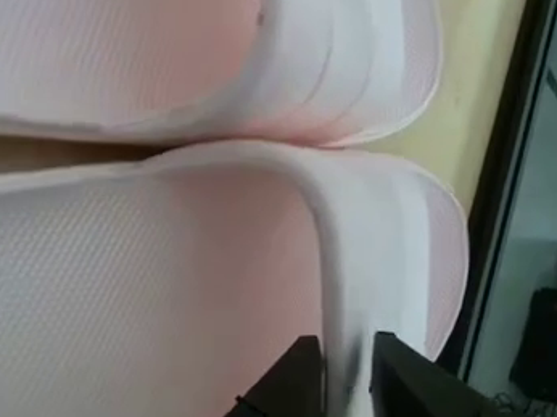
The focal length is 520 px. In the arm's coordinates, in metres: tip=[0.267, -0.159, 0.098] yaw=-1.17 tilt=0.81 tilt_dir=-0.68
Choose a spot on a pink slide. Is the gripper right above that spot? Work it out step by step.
Pink slide: at (107, 57)
Spot straight below the gripper: (344, 356)
Offset right in the image ≈ -0.035 m
Offset up in the image ≈ 0.063 m
Image right, in the arm's axes = (cos(yaw), sin(yaw)) = (cos(-1.17), sin(-1.17)) = (0.390, -0.921)
Image up, in the arm's axes = (-sin(yaw), cos(yaw)) = (0.921, 0.390)
Move = offset right * image right + offset up * image up = -0.035 * (0.390, -0.921) + 0.063 * (0.921, 0.390) = (0.044, 0.057) m
Goal = tip + move = (0.267, -0.159) + (0.044, 0.057) = (0.311, -0.102) m
Distance to move = sqrt(0.044^2 + 0.057^2) = 0.072 m
Lined up (within 0.02 m)? 0.072 >= 0.02, so no
